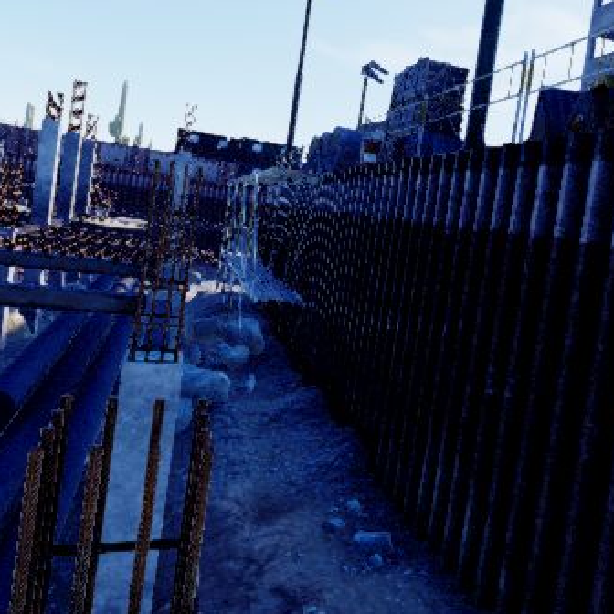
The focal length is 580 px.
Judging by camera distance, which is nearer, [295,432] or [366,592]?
[366,592]

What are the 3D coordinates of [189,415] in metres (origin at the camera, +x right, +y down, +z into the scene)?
(-2.71, 2.56, 15.33)

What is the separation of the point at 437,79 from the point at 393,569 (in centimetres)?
1048

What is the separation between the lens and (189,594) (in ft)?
6.23

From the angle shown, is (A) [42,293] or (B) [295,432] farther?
(B) [295,432]

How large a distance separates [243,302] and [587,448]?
24.1 m

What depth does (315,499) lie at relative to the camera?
11.3 metres

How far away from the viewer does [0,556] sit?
27.0 ft

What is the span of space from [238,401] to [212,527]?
558 cm

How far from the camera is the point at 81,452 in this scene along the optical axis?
11.5 meters

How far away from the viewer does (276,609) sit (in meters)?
8.07

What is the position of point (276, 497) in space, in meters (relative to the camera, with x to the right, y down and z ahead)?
(-0.44, 3.47, 11.49)

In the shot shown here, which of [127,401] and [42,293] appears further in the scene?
[42,293]

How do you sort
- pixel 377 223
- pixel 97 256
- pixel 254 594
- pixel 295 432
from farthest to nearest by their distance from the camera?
pixel 97 256, pixel 295 432, pixel 377 223, pixel 254 594

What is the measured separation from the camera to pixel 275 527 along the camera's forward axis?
987 cm

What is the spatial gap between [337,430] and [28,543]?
12368 mm

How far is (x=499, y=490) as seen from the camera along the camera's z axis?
23.9 feet

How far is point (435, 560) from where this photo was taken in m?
8.81

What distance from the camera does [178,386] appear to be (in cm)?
682

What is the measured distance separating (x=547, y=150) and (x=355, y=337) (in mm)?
7564

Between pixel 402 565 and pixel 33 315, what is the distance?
21.0 metres

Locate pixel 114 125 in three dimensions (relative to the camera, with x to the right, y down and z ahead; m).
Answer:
(-19.76, -19.52, 64.32)

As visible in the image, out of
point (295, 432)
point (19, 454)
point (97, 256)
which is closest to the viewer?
point (19, 454)
